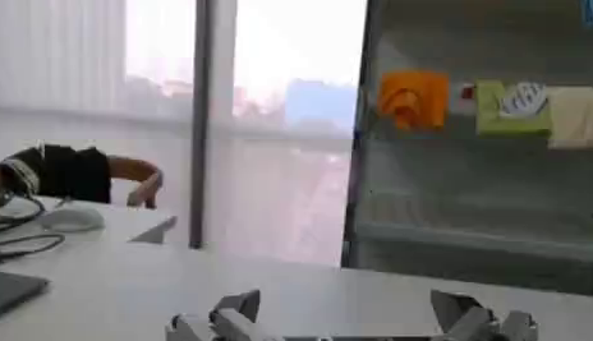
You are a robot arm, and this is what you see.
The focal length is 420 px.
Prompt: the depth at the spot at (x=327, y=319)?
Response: The depth is 0.49 m.

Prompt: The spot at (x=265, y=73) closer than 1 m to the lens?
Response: No

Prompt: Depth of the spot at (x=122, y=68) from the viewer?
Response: 1.94 m, roughly.

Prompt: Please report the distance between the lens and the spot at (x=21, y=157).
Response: Somewhere near 1.62 m.

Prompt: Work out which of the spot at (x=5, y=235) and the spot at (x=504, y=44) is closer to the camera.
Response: The spot at (x=5, y=235) sits closer.

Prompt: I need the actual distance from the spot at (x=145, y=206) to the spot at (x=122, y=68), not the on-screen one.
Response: About 0.72 m.

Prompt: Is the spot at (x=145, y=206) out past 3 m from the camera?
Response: No

